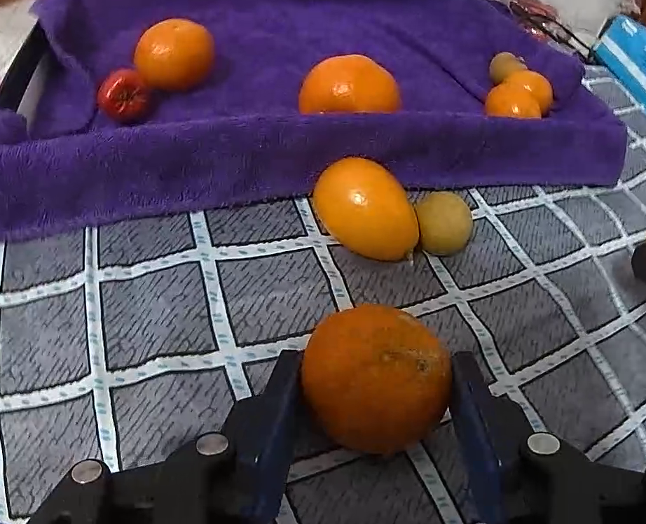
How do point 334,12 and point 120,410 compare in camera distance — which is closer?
point 120,410

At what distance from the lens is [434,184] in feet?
0.599

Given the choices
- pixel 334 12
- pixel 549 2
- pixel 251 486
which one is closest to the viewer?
pixel 251 486

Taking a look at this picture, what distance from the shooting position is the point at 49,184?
0.125m

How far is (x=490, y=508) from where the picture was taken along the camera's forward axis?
0.219 ft

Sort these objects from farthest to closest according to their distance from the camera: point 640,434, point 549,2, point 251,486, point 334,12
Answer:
point 549,2 > point 334,12 > point 640,434 > point 251,486

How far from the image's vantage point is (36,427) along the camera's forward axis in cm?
9.9

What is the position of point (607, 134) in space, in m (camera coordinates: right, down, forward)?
(0.160, -0.073, 0.198)

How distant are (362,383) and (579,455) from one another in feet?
0.169

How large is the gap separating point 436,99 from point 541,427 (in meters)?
0.186

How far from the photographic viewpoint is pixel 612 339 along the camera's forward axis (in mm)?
151

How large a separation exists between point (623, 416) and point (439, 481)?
0.083 meters

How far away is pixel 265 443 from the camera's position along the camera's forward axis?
8.0 cm

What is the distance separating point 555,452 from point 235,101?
192 millimetres

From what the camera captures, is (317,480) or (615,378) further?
(615,378)

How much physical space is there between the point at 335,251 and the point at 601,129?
0.169 meters

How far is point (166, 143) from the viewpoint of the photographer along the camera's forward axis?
0.429 feet

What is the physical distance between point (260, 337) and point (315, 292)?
0.084 ft

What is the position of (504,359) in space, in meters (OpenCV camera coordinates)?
(0.063, 0.035, 0.140)

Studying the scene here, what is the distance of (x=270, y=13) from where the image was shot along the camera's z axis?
266 mm

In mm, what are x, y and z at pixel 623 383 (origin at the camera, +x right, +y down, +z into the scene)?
(119, 50, 137)

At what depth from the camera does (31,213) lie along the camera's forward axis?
5.10 inches

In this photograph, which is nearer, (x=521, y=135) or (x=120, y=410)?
(x=120, y=410)
